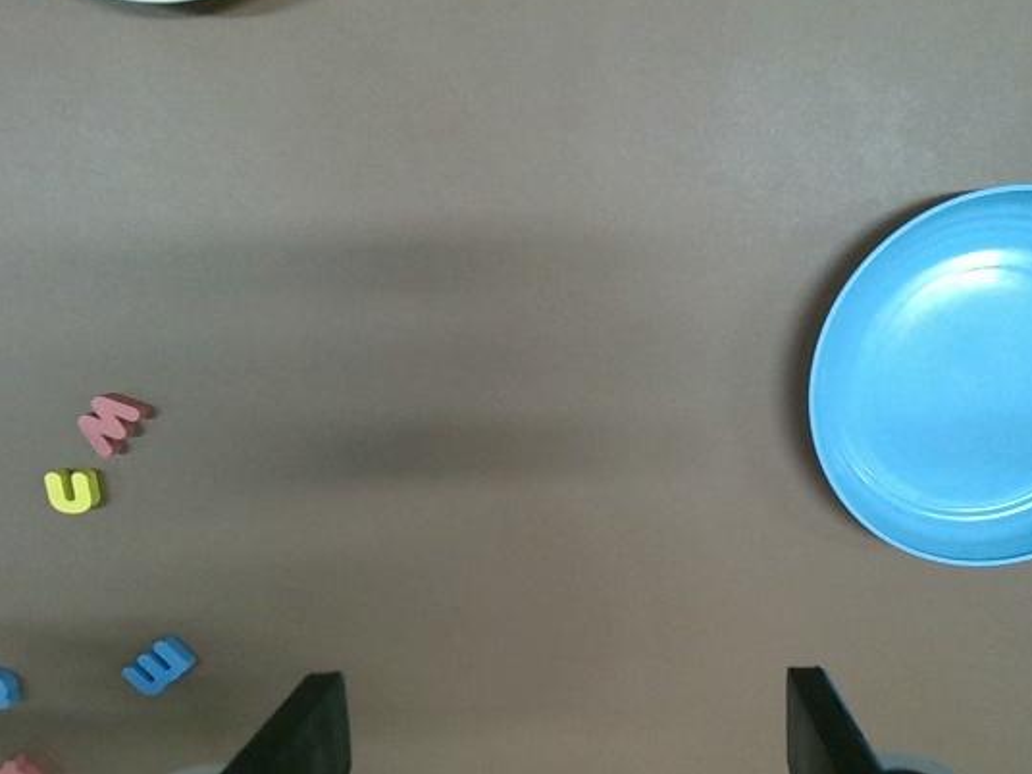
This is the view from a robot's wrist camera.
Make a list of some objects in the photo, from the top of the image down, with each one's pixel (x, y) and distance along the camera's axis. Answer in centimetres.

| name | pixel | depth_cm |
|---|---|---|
| pink letter | [114, 418] | 39.6 |
| yellow letter | [68, 491] | 40.9 |
| blue letter | [154, 670] | 43.6 |

